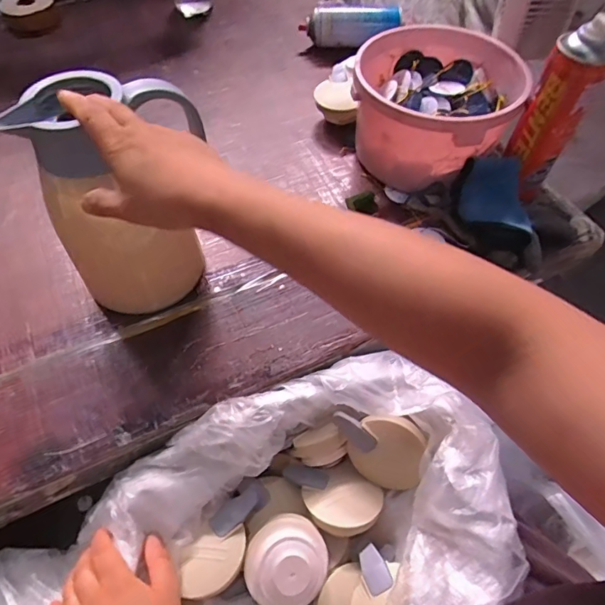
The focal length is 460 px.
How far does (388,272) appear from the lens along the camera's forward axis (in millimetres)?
270

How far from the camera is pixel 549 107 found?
538 millimetres

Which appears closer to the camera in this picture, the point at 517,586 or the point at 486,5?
the point at 517,586

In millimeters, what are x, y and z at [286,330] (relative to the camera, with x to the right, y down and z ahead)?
(-19, 33, 542)

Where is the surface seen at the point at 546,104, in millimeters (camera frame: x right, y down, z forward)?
(286, -232, 540)

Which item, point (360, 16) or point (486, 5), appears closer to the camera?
point (360, 16)

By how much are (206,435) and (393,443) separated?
0.631ft

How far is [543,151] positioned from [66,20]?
0.961 meters

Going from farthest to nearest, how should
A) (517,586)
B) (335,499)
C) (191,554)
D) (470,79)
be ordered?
(470,79)
(335,499)
(191,554)
(517,586)

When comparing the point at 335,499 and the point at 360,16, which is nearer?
the point at 335,499

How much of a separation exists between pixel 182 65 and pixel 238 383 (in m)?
0.640

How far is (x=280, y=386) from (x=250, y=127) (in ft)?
1.503

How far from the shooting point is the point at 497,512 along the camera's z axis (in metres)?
0.419

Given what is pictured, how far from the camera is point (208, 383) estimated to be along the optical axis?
1.634 feet

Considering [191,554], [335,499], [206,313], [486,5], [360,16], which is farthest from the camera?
[486,5]

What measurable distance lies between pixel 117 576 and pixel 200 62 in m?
0.814

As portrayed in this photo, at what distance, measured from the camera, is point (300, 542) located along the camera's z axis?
45.2cm

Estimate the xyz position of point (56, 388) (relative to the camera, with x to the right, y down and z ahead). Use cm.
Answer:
(-26.0, 9.1, 48.8)

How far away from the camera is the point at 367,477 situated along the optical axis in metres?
0.508

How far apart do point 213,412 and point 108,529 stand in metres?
0.144

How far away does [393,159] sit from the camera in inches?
24.24

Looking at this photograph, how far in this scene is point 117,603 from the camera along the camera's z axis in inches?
15.21

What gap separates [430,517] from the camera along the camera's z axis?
1.436 ft
